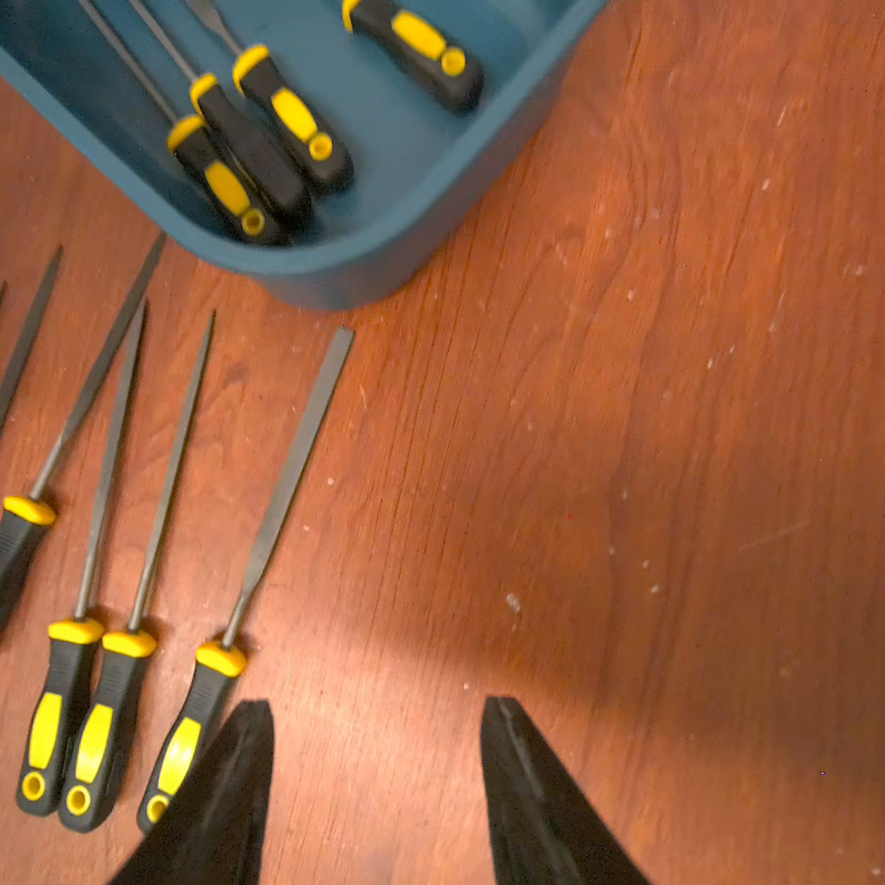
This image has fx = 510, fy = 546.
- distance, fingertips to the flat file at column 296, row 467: 4 in
